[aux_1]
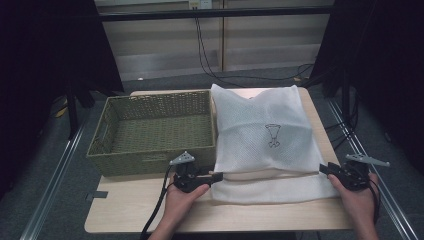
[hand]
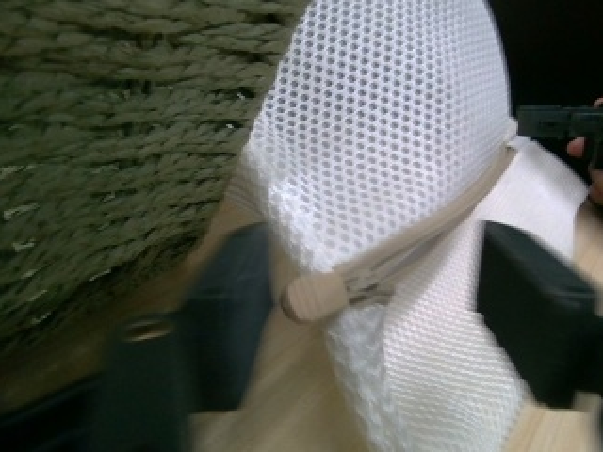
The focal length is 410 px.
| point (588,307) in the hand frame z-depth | 0.06 m |
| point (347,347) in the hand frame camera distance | 0.13 m |
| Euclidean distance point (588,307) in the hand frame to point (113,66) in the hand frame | 0.09 m |
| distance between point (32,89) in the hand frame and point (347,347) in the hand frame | 0.10 m |
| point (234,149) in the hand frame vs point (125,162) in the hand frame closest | Point (125,162) in the hand frame |
